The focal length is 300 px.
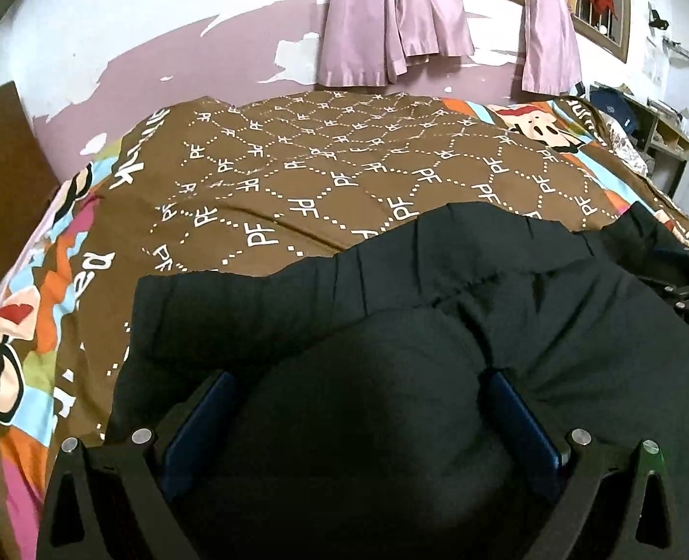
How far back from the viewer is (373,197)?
30.4cm

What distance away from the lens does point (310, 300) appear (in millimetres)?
142

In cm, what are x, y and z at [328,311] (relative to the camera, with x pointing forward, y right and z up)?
(14.2, -0.8, -1.5)

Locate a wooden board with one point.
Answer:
(1, 177)

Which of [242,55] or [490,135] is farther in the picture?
[242,55]

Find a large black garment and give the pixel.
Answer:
[453, 290]

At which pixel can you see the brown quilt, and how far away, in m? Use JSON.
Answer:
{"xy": [355, 177], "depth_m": 0.326}

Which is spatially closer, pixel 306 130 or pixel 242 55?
pixel 306 130

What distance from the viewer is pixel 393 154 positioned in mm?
384

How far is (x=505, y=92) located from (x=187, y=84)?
1086 mm

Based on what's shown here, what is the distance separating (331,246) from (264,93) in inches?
28.76

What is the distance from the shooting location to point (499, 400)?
92 millimetres

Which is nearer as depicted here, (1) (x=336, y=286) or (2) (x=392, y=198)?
(1) (x=336, y=286)

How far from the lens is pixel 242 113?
0.502m

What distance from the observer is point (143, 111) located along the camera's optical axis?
619 millimetres

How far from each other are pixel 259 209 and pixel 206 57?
0.708 meters

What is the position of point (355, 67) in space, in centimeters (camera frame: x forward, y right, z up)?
(67.6, 2.4, 59.1)

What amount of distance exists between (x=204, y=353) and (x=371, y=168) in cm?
30.5

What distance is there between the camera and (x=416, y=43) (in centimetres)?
61.0

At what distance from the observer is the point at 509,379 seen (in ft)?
0.306
